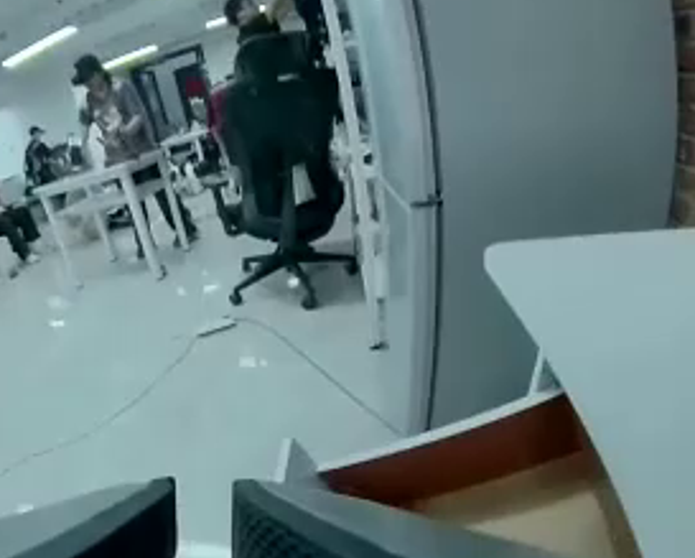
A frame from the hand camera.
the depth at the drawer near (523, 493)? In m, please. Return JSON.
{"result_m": 0.418}
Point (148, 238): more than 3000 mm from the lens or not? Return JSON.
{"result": false}
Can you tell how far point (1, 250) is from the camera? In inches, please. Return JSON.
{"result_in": 103.9}
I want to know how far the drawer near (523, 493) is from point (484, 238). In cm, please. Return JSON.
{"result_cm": 45.6}
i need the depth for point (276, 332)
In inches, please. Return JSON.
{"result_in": 65.7}
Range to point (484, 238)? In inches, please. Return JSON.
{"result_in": 29.7}
